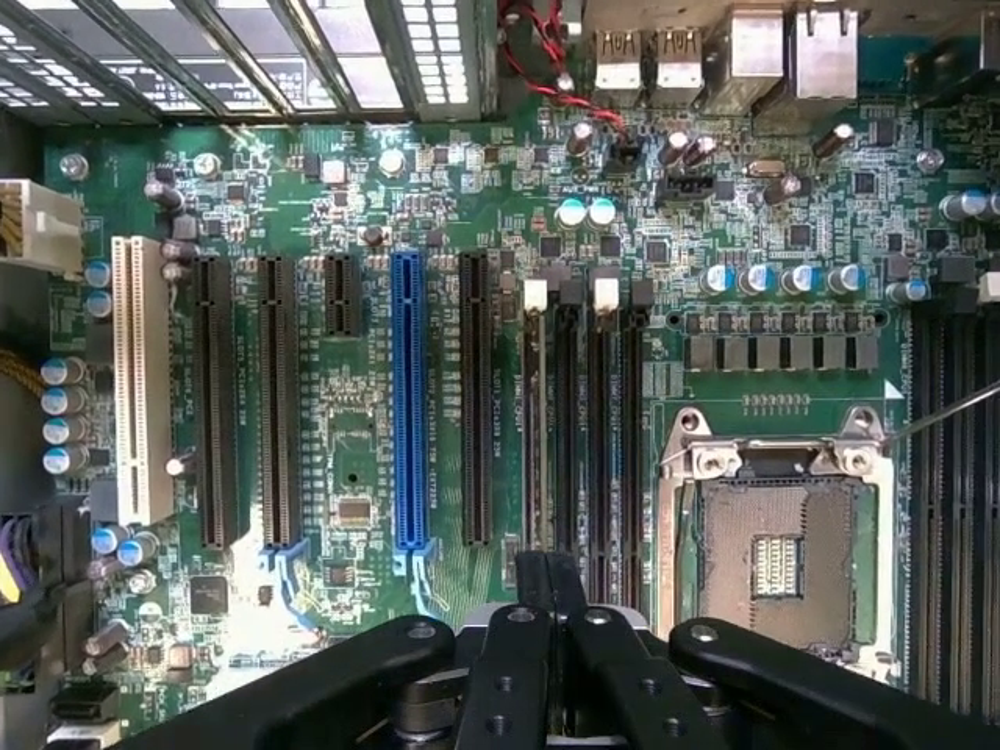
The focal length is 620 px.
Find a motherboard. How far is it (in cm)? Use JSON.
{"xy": [400, 355], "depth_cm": 18.8}
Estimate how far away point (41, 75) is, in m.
0.160
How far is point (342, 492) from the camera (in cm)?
19.7
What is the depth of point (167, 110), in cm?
18.3
